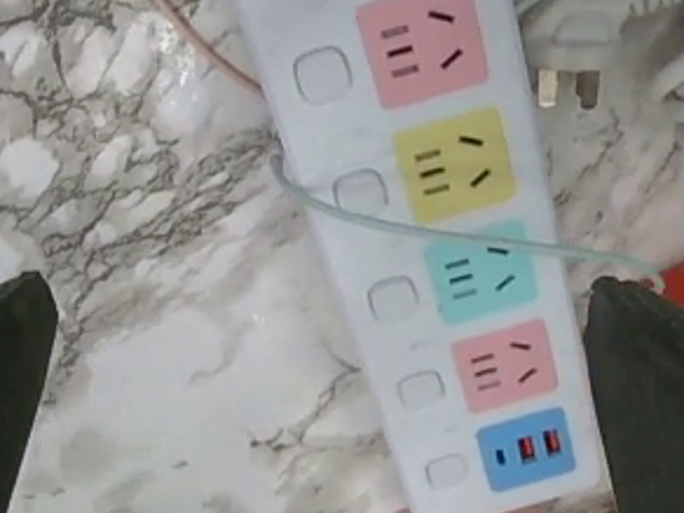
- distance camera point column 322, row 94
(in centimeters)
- About 27.3 centimeters from the camera.
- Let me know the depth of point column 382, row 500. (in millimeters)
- About 405 millimeters from the camera.
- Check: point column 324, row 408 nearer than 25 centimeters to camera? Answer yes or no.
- no
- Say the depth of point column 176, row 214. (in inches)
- I'd say 13.8 inches.
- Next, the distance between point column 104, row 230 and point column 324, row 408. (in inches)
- About 4.6 inches, straight-line.
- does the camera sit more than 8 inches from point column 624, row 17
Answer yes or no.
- yes
